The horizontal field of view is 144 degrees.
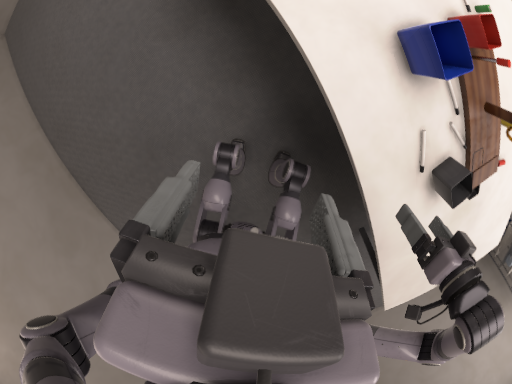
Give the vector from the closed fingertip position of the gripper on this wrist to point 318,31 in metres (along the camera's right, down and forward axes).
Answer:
(0.134, -0.349, 0.174)

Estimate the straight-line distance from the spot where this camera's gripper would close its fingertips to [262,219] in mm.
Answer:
1461

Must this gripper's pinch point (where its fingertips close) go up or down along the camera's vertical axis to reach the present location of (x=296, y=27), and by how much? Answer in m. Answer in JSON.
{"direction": "up", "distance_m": 0.354}

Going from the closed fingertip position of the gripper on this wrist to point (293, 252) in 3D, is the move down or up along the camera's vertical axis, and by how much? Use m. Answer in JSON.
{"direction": "down", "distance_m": 0.016}

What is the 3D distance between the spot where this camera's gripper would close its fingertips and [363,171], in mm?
461

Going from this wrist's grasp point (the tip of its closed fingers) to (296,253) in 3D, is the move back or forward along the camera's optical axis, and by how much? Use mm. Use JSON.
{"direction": "back", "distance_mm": 105}

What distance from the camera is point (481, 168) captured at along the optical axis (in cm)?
40.5

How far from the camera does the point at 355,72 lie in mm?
373

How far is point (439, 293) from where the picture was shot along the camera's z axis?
6.431 ft

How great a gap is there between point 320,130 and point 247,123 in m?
0.45

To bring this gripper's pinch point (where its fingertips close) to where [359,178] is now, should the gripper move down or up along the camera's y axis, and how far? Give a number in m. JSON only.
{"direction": "up", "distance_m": 0.038}

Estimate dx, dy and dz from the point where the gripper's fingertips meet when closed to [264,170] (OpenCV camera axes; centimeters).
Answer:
(5.5, -14.5, 120.8)

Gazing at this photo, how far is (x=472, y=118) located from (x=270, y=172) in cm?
104.9

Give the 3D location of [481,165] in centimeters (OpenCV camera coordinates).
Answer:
(81.7, -9.6, 40.5)

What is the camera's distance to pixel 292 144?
4.105ft

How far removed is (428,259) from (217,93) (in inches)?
48.21

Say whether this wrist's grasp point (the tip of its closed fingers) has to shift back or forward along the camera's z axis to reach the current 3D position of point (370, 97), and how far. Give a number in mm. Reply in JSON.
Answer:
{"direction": "forward", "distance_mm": 241}

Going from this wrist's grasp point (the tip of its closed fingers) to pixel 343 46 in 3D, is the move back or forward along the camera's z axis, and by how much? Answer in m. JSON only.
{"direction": "forward", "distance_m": 0.185}

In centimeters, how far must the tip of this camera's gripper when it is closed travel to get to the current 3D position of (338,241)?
7.3

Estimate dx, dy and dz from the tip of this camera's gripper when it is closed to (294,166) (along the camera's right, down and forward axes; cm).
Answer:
(16.3, -11.0, 70.1)
